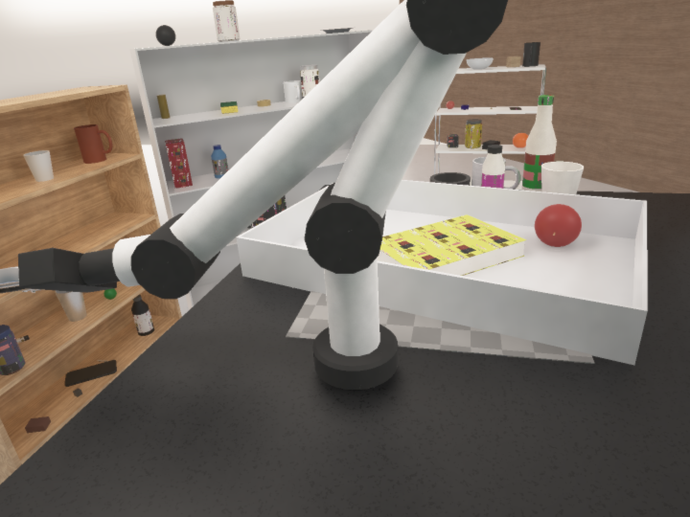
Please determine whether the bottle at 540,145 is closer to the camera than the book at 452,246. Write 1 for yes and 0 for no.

0

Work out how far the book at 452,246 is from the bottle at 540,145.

36.3 centimeters.

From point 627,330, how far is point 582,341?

5.1 centimeters.

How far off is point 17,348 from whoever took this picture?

125.9 centimeters.

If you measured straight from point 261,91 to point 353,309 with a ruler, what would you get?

159.4 centimeters.

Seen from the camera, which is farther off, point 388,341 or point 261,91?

Point 261,91.

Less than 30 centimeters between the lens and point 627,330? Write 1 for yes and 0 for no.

0

